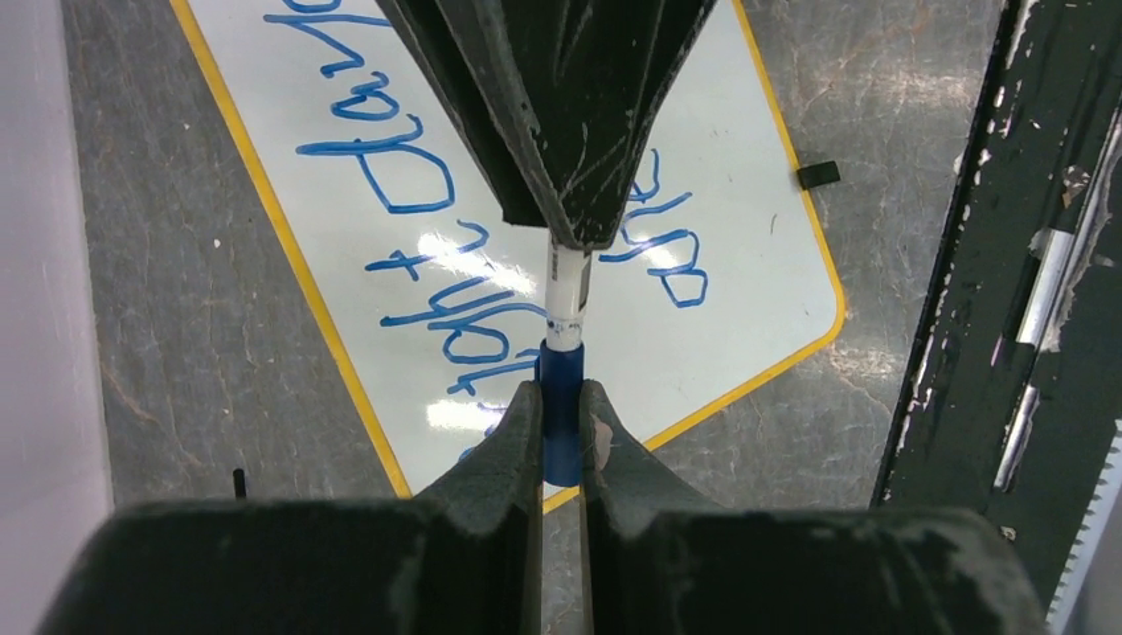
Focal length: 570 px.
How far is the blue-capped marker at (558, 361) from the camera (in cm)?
13.9
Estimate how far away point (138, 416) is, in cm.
56.2
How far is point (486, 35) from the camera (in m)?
0.08
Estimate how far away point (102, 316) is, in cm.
54.5
